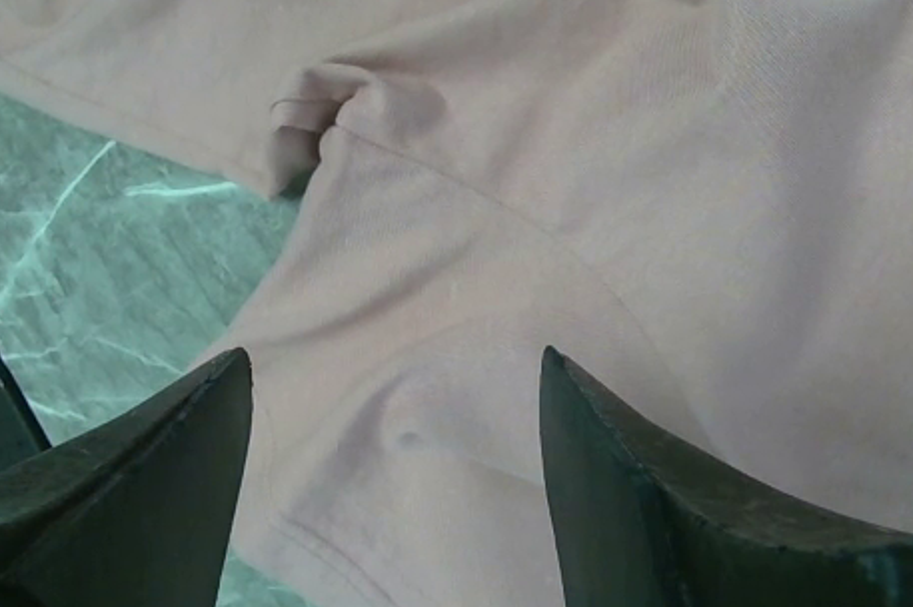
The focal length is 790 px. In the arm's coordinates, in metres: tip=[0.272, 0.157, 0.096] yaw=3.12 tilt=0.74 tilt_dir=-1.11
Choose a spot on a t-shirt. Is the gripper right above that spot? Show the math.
T-shirt: at (654, 86)
Going straight down, the gripper lands at: (518, 276)
Offset right in the picture ≈ 0.035 m
Offset up in the picture ≈ 0.053 m
Picture right, in the arm's axes = (cos(yaw), sin(yaw)) = (cos(3.12), sin(3.12)) = (-1.000, 0.022)
Picture up, in the arm's axes = (-sin(yaw), cos(yaw)) = (-0.022, -1.000)
Move = offset right × picture right + offset up × picture up = 0.035 × (-1.000, 0.022) + 0.053 × (-0.022, -1.000) = (-0.036, -0.052) m
Goal = tip + move = (0.272, 0.157) + (-0.036, -0.052) = (0.236, 0.105) m
Distance to move = √((-0.036)² + (-0.052)²) = 0.063 m
Lined up (within 0.02 m)? 0.063 ≥ 0.02, so no
